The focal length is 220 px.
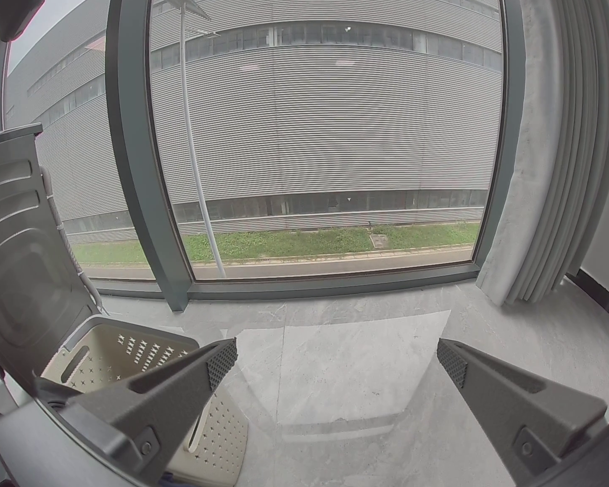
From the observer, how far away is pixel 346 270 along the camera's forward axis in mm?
981

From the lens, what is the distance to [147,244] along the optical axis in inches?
29.37

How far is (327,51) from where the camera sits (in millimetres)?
567

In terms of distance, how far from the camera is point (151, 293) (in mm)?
970

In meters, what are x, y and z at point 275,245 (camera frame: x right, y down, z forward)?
(-0.124, 0.010, 0.922)

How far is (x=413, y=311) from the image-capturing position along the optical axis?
799 millimetres

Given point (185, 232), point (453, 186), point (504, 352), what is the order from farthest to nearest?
point (185, 232) → point (453, 186) → point (504, 352)

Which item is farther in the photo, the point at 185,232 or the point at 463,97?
the point at 185,232

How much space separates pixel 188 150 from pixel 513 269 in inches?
51.72

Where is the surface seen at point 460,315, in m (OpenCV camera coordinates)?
(0.616, 0.301, 0.730)

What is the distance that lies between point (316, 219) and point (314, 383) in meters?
0.580

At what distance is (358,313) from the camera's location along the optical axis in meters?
0.834

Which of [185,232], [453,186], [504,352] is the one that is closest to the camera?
[504,352]

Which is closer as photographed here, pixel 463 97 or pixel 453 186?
pixel 463 97

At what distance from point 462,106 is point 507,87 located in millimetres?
253

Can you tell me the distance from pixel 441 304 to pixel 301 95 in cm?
97.7

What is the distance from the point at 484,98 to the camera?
23.22 inches

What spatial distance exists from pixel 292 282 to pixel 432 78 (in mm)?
1005

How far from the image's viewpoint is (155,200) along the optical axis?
757mm

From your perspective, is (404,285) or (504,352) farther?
(404,285)

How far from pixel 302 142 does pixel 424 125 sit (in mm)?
463

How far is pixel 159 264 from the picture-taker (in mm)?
789

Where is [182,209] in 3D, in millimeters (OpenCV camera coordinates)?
(-507, -135, 849)
